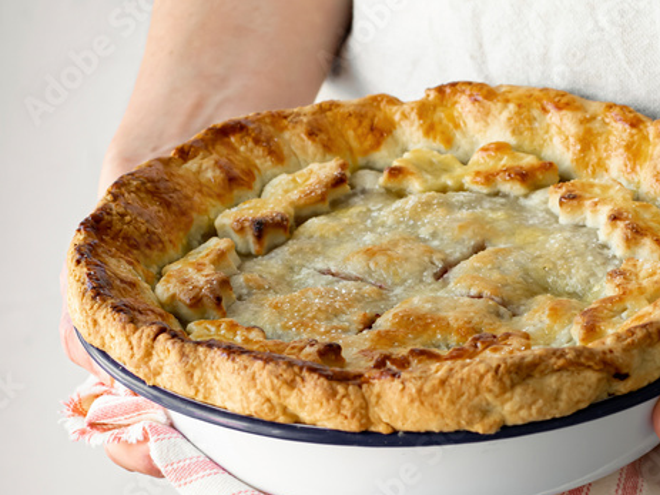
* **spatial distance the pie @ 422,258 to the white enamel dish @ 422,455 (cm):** 13
